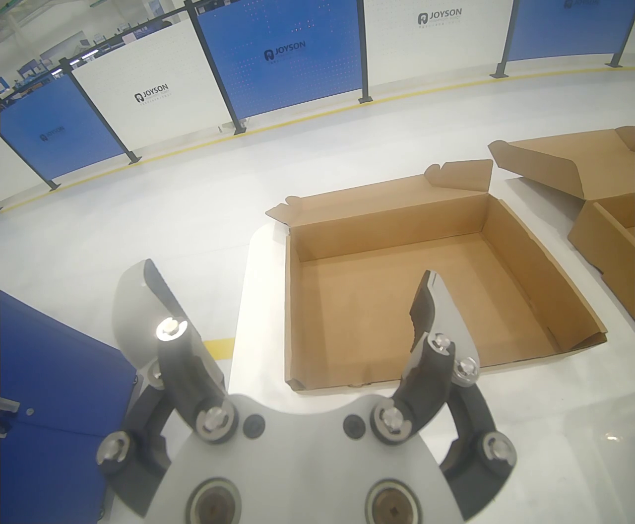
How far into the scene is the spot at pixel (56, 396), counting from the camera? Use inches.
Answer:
Depth: 27.4in.
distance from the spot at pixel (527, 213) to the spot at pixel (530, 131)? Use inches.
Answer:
Close to 80.8in.
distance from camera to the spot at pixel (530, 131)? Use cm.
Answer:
Somewhere near 167.0cm.
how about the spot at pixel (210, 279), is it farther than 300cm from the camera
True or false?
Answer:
false
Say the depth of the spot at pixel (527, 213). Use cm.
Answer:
I'd estimate 38.5cm.
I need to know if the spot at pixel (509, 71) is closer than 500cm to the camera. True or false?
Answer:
true
